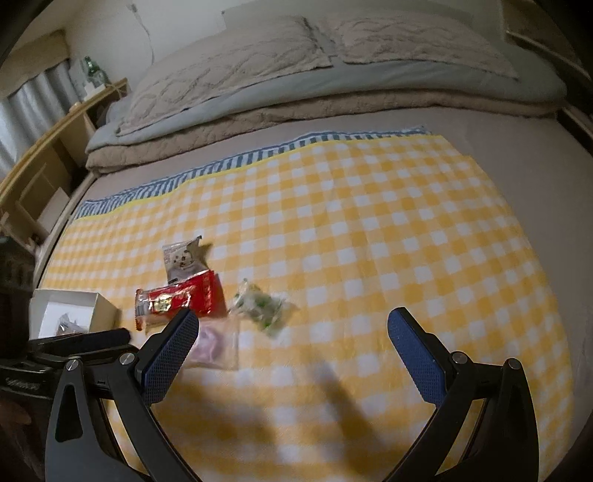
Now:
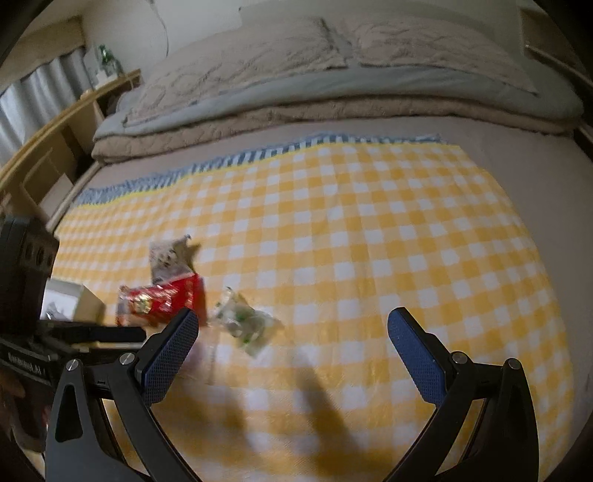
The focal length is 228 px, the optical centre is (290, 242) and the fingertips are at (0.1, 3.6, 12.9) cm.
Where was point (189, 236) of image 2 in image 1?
[200, 236]
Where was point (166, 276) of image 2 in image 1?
[182, 276]
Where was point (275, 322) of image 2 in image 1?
[290, 305]
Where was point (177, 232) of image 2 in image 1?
[186, 234]
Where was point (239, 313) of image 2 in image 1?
[257, 300]
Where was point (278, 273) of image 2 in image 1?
[288, 262]
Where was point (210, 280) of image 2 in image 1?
[225, 275]
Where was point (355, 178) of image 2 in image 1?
[349, 172]
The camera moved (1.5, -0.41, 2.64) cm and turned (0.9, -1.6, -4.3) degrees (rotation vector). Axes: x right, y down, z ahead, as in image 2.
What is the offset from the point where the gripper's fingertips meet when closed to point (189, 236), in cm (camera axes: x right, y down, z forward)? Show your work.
Match in image 1: (200, 236)
Lens distortion: too large to triangulate
Estimated depth ≈ 26.9 cm
Right of the camera ≈ -12.7 cm
Down from the camera ≈ -0.8 cm
From the fingertips = (right, down, depth) - fingertips = (-12.7, -0.8, 26.9) - (0.1, 3.6, 12.9) = (-12.8, -4.4, 14.0) cm
Would the fingertips close on that exact spot? no
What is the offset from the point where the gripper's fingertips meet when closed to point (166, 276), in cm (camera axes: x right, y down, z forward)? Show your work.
Match in image 1: (182, 276)
Lens distortion: too large to triangulate
Estimated depth ≈ 23.5 cm
Right of the camera ≈ -14.3 cm
Down from the camera ≈ 3.9 cm
From the fingertips = (right, down, depth) - fingertips = (-14.3, 3.9, 23.5) - (0.1, 3.6, 12.9) = (-14.4, 0.3, 10.6) cm
Would the fingertips close on that exact spot? no
